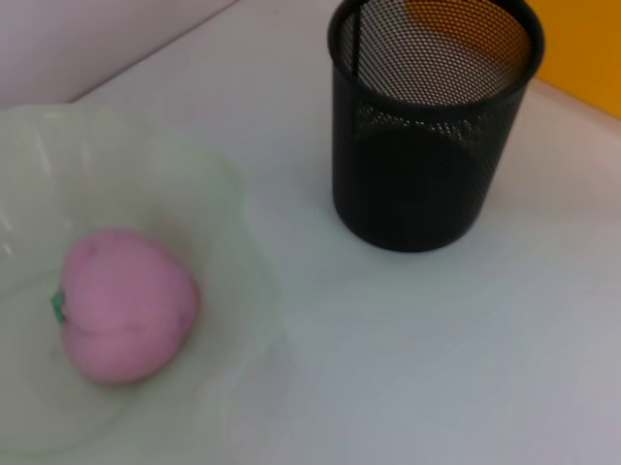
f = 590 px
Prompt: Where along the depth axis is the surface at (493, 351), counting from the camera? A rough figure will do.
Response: 0.27 meters

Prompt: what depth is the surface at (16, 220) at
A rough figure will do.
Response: 0.30 meters

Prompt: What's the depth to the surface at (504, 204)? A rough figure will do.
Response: 0.31 meters

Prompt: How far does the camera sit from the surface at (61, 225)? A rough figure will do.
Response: 0.30 meters

